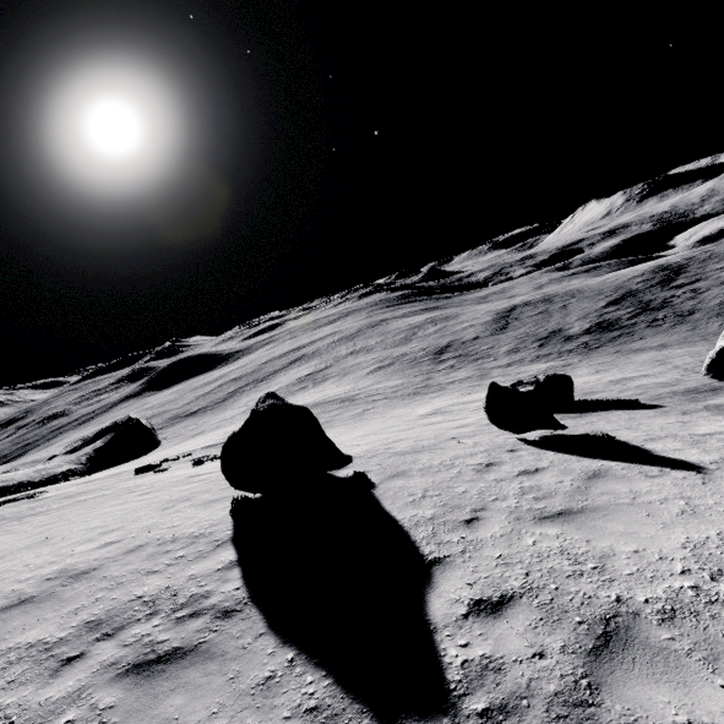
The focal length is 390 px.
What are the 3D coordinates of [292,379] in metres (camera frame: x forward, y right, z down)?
(63.86, -11.54, 3.02)

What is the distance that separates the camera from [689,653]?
3.44m

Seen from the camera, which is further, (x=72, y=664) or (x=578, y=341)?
(x=578, y=341)

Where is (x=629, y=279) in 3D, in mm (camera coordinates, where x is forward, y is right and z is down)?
(51964, 34321, -10392)

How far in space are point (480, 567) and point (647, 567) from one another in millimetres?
1855

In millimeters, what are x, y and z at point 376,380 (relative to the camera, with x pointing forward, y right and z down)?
(39616, 1421, 1986)

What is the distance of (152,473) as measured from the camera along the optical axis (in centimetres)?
1905

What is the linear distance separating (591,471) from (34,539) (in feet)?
44.4

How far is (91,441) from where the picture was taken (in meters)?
50.1

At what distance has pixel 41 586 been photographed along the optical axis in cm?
701

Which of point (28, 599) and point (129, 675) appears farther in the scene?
point (28, 599)

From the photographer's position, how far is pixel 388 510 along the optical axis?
7414 millimetres

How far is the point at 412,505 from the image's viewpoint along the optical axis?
24.4 feet

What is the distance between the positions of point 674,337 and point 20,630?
38373 millimetres

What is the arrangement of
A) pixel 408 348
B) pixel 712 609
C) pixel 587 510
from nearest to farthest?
pixel 712 609 → pixel 587 510 → pixel 408 348

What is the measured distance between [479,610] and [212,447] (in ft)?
80.2

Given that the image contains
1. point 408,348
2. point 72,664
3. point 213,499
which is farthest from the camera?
point 408,348

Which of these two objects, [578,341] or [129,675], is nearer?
[129,675]

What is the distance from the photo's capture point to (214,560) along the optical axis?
669cm

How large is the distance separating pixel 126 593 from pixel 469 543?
5552 mm

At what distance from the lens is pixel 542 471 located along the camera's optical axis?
8.00 m

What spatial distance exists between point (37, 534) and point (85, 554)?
3.94 meters

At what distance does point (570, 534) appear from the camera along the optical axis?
5.54 metres
